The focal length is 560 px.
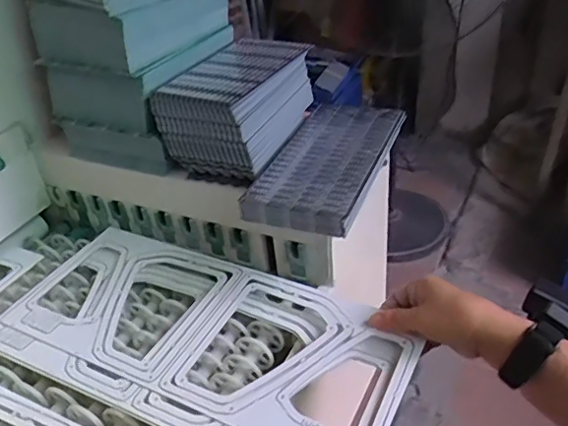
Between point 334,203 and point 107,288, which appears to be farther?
point 107,288

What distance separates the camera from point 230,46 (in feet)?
2.25

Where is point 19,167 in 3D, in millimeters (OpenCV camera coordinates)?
(-334, -57, 713)

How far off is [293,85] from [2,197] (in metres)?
0.39

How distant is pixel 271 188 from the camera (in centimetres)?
54.8

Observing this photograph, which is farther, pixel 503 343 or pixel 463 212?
pixel 463 212

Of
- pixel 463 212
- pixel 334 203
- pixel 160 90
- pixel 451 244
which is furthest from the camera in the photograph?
pixel 463 212

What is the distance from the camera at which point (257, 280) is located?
595mm

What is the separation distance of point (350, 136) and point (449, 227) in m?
1.78

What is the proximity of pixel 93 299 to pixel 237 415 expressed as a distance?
227 millimetres

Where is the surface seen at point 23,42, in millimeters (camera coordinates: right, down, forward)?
(-311, -203, 681)

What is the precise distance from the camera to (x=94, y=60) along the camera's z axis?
59.8cm

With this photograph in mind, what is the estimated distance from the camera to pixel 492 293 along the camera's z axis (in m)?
1.82

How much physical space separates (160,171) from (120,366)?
22.8 centimetres

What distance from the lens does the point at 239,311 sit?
0.57m

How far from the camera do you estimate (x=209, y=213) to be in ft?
2.09

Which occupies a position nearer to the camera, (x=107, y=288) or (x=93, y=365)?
(x=93, y=365)

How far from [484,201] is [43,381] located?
2.25m

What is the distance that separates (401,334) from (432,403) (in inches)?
46.44

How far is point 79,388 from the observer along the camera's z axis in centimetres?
51.2

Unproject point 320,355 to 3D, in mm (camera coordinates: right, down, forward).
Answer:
(34, 132, 507)

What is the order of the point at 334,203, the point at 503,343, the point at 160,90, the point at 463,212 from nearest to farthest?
the point at 503,343 < the point at 334,203 < the point at 160,90 < the point at 463,212

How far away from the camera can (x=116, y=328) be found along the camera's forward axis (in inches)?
23.31
